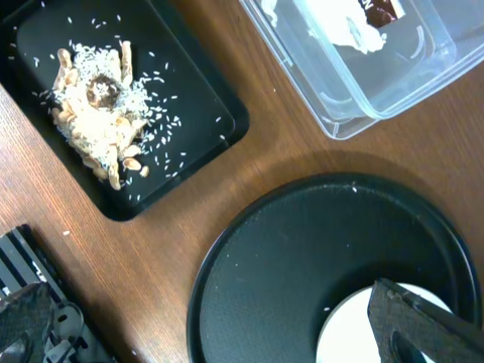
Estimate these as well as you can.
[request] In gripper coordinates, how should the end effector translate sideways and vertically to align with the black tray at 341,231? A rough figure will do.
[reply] 157mm to the right / 159mm down
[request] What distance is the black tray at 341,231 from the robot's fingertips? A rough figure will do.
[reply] 346mm
